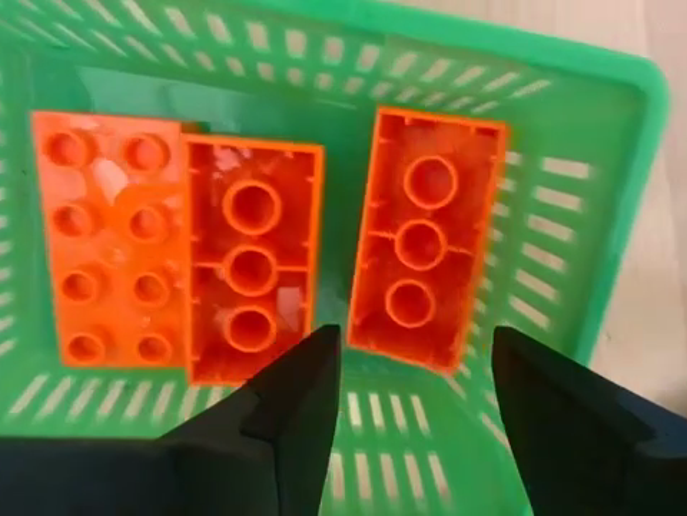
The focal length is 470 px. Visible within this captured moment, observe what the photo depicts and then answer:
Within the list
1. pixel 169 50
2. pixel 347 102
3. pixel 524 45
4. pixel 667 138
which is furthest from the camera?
pixel 667 138

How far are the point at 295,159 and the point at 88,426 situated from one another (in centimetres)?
9.4

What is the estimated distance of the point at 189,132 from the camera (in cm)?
11.9

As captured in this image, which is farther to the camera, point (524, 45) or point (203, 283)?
point (203, 283)

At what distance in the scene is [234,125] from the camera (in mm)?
141

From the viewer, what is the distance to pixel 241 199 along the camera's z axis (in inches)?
4.66

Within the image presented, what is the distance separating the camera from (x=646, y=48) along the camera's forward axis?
0.158 m

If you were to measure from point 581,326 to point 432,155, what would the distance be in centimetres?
5.3

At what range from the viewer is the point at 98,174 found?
0.377 feet

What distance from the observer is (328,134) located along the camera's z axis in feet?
0.474

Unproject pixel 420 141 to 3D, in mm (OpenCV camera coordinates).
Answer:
(19, -28, 112)

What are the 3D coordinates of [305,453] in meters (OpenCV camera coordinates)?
(-0.006, 0.030, 0.071)

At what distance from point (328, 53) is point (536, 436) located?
0.087 m

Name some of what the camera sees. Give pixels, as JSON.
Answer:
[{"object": "green tray", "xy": [583, 129]}]

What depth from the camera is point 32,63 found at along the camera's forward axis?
12.9 cm

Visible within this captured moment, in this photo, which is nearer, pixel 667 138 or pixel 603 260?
pixel 603 260

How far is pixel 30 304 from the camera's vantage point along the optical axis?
146 millimetres

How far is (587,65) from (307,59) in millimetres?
60
